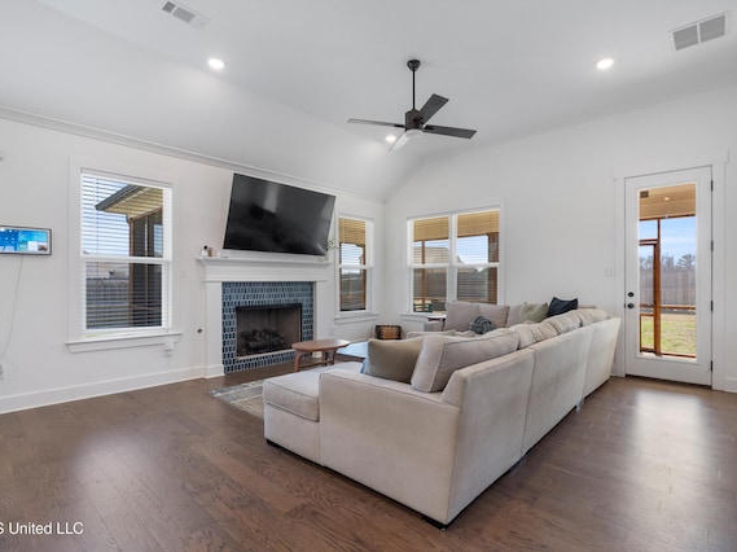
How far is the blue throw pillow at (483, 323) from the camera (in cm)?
503.1
